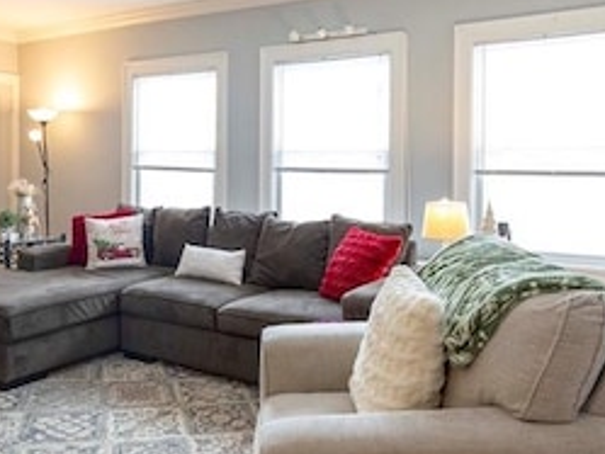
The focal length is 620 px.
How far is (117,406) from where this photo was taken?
122 inches

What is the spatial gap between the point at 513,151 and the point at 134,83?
3418mm

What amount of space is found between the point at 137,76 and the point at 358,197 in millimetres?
2430

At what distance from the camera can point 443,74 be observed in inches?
157

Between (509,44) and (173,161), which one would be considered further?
(173,161)

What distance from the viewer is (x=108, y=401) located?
10.3 ft

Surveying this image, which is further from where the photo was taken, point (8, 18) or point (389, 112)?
point (8, 18)

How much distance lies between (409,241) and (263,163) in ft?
5.92

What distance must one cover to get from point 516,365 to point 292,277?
227 cm

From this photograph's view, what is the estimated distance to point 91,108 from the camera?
5841mm

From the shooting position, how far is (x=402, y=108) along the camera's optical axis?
4.17m

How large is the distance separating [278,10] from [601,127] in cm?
249

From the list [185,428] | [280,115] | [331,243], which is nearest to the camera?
[185,428]

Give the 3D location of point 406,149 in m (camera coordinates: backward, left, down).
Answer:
(-4.18, -0.72, -0.55)

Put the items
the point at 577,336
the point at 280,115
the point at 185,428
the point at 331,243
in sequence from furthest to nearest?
the point at 280,115
the point at 331,243
the point at 185,428
the point at 577,336

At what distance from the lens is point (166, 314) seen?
140 inches

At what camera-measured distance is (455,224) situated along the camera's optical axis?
336 cm

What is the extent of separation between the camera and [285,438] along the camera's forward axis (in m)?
1.42

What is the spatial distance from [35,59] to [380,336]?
5.63 meters

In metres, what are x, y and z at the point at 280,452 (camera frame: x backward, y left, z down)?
(-1.39, 0.04, 0.47)

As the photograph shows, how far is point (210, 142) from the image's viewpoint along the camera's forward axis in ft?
17.1

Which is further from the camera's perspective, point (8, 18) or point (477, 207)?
point (8, 18)

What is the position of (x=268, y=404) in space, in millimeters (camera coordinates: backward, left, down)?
(-1992, 101, 533)
